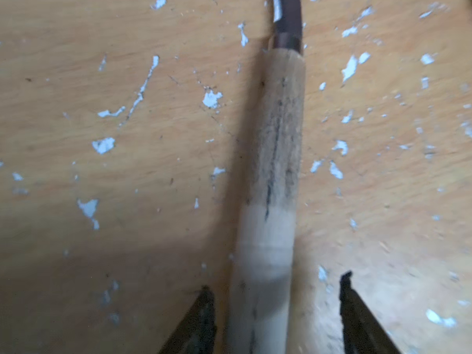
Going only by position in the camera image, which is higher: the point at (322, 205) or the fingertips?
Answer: the point at (322, 205)
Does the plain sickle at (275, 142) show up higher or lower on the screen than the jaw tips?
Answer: higher
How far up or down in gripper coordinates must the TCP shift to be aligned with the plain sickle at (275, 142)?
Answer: up: 1.7in
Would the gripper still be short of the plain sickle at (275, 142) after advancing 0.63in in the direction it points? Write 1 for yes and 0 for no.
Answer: 1
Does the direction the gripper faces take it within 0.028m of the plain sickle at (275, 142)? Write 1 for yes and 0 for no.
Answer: 0
